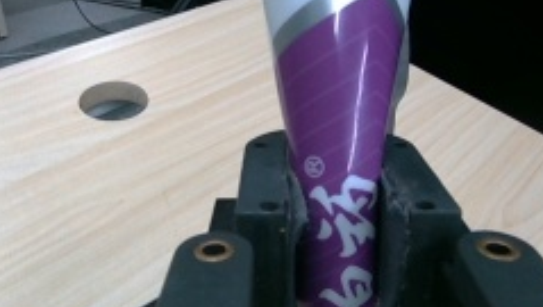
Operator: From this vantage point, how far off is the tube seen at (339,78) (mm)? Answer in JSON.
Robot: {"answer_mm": 80}
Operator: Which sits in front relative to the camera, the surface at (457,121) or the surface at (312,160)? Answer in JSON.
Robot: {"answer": "surface at (312,160)"}
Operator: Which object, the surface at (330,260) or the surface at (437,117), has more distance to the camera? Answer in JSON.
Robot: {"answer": "surface at (437,117)"}
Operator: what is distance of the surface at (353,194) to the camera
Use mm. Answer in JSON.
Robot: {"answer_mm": 81}
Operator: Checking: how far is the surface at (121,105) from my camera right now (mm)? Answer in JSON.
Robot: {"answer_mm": 389}
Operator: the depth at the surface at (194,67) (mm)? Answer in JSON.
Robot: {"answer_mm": 420}
